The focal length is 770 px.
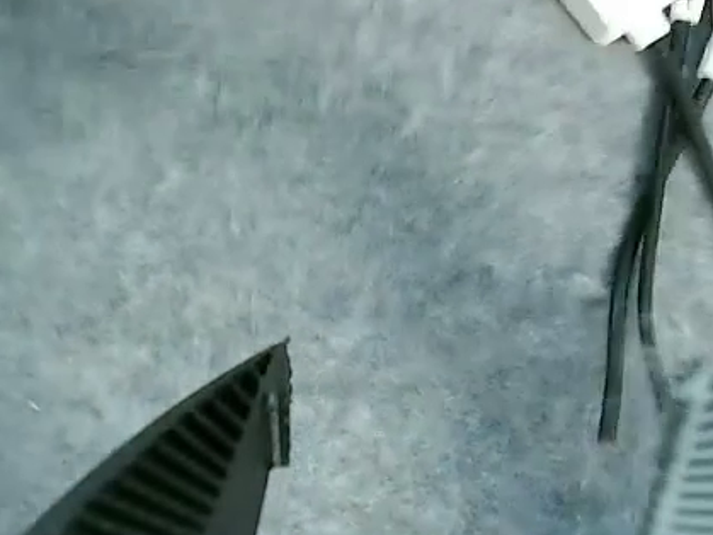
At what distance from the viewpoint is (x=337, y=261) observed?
0.277 meters

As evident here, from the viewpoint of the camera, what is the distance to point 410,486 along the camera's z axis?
265 mm

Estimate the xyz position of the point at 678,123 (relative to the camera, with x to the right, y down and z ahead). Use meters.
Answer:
(0.104, -0.047, 0.253)

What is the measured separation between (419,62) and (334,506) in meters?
0.161

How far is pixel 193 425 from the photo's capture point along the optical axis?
109mm

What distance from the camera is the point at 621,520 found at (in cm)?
24.5

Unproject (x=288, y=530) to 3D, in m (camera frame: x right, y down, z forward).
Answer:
(-0.024, 0.094, 0.274)

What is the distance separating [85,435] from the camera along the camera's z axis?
0.877 feet

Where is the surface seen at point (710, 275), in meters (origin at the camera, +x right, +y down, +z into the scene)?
(0.112, 0.002, 0.247)

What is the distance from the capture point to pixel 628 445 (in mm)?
247

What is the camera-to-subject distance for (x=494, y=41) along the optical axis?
273 millimetres

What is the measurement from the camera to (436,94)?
27.6 cm

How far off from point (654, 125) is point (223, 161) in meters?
0.147

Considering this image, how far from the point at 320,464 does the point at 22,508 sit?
0.342 ft

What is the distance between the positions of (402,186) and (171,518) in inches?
7.71

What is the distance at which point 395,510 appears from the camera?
10.44 inches

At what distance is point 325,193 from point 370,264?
3.0 cm

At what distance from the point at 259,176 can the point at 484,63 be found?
89mm
